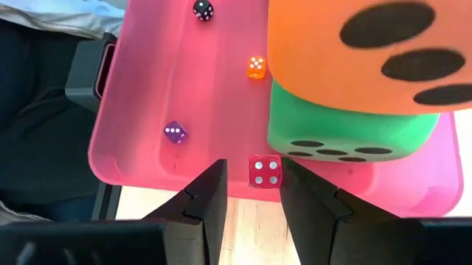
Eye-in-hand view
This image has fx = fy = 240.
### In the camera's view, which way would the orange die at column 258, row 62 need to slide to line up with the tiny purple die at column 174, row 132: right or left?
left

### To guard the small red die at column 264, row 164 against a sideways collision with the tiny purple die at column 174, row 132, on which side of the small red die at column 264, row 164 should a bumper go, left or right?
left

